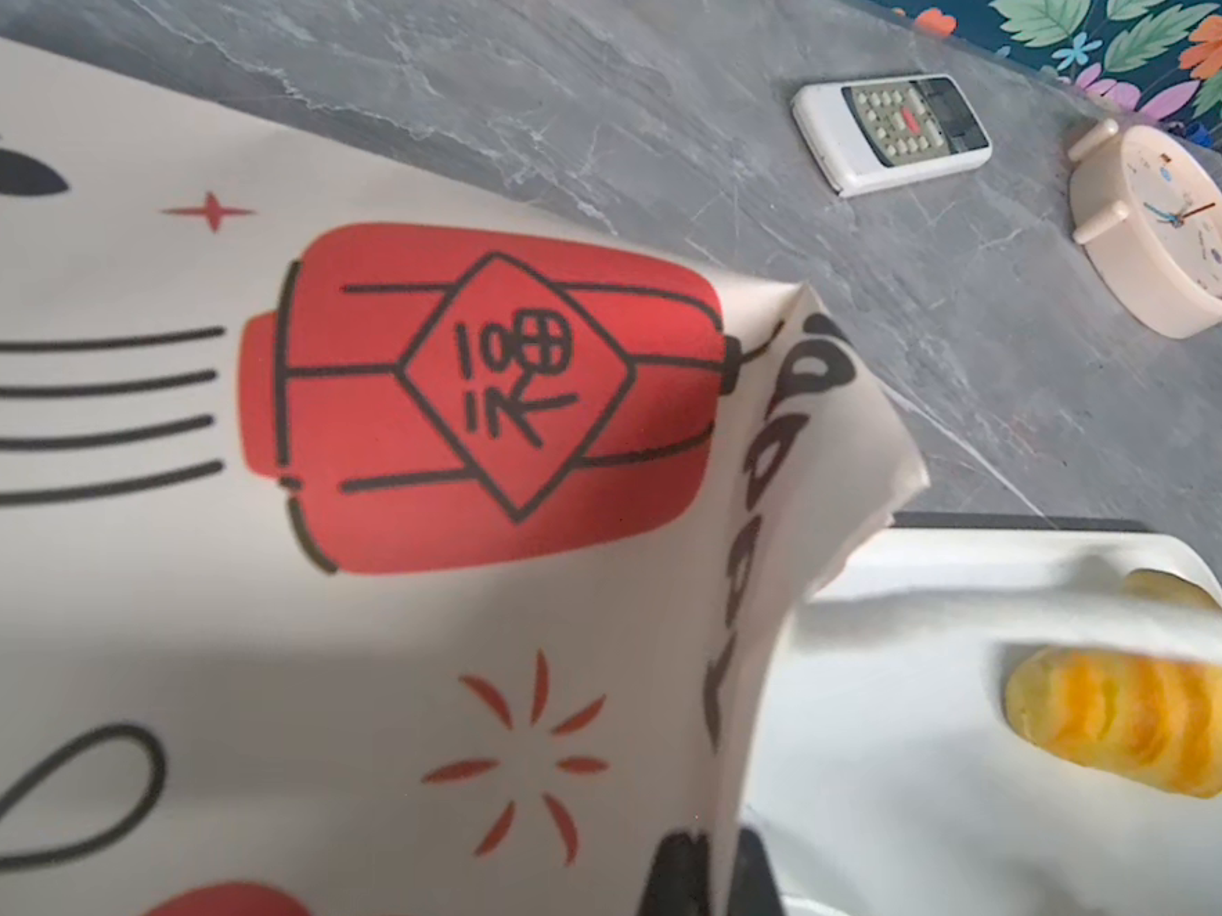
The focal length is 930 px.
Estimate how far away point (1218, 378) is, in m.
0.581
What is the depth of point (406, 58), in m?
0.337
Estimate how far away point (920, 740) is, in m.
0.329
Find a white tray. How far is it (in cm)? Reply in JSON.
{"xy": [987, 850], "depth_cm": 32.4}
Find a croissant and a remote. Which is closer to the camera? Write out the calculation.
Croissant: at (1145, 717), depth ≈ 34.5 cm
Remote: at (896, 129), depth ≈ 46.6 cm
Compare the depths: 34.5 < 46.6
Answer: croissant
